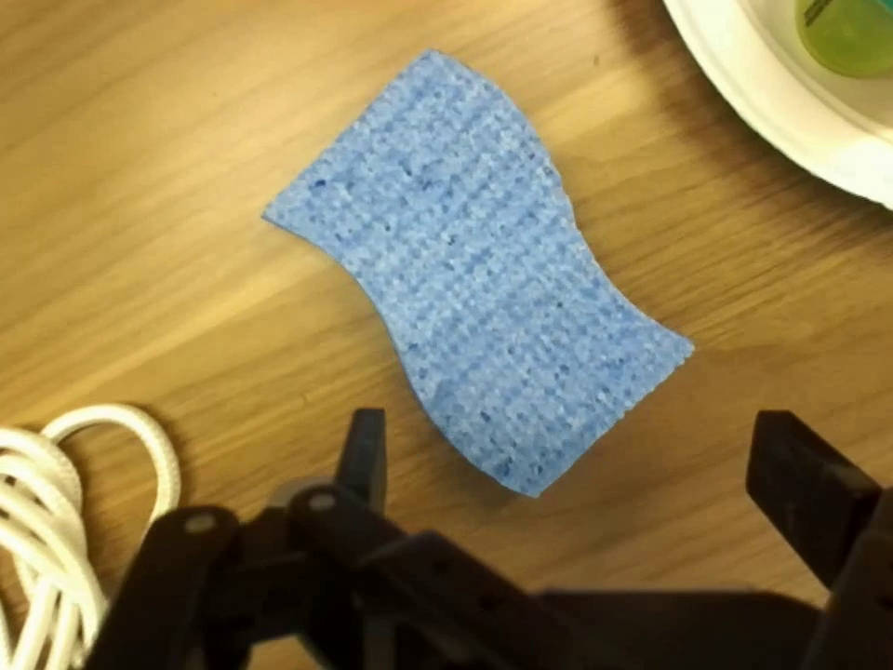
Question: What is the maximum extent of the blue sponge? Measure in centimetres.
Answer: 10.7 centimetres.

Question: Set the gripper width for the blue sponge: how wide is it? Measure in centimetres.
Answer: 6.1 centimetres.

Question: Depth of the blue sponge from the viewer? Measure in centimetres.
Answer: 18.1 centimetres.

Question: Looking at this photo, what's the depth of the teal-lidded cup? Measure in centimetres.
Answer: 17.0 centimetres.

